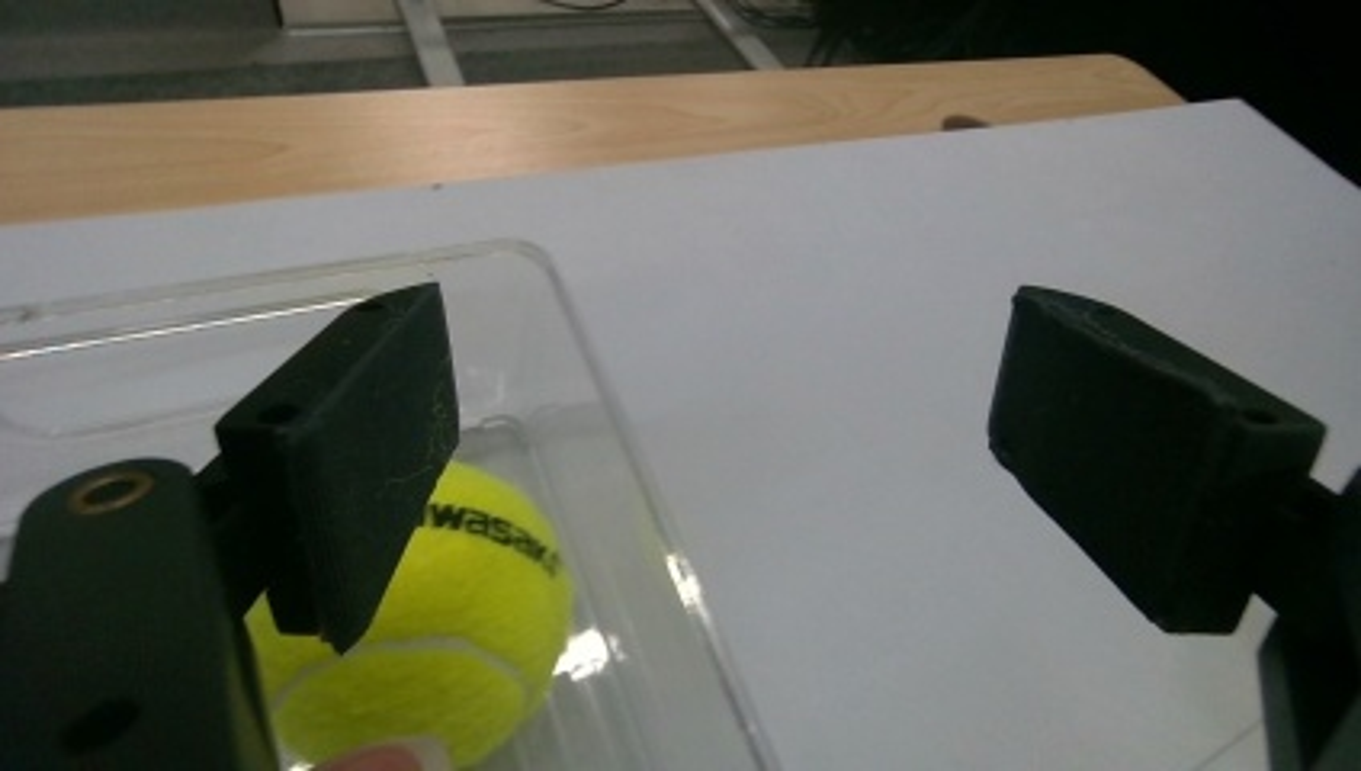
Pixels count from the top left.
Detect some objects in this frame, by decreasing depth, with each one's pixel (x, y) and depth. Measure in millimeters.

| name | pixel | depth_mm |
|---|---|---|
| clear plastic container | [643, 679] | 191 |
| yellow tennis ball | [463, 644] | 128 |

